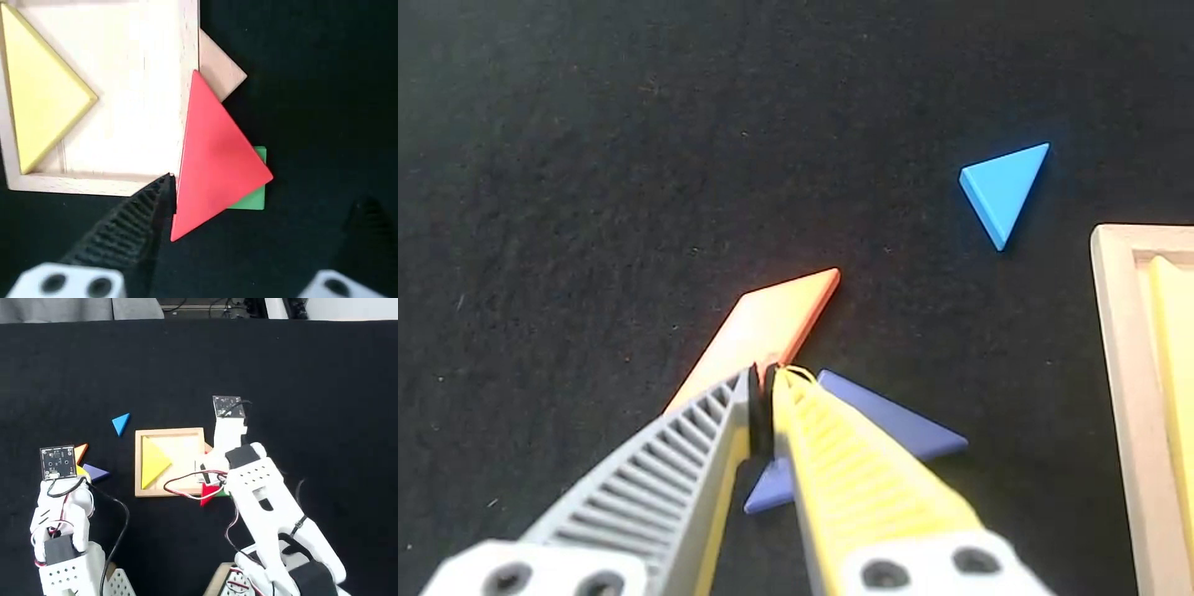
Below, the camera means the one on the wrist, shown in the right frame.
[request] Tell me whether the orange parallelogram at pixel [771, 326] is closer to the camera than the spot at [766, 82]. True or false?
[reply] True
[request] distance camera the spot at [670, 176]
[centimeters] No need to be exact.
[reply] 23 centimeters
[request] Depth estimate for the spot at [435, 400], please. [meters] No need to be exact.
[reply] 0.21 meters
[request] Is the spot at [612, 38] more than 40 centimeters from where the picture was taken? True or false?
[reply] False
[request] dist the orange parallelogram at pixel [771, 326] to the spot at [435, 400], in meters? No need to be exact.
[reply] 0.13 meters
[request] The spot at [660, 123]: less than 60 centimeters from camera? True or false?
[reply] True
